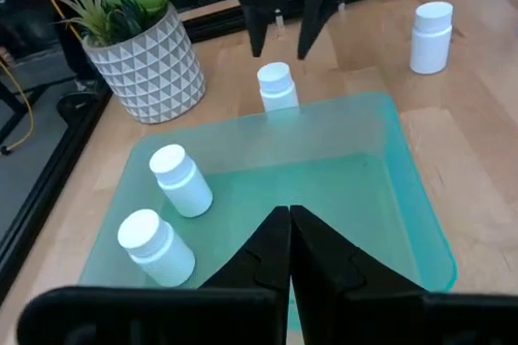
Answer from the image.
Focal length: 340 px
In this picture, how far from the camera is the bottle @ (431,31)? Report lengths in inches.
It's roughly 14.1 inches from the lens.
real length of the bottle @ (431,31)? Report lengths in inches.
I'd guess 3.0 inches.
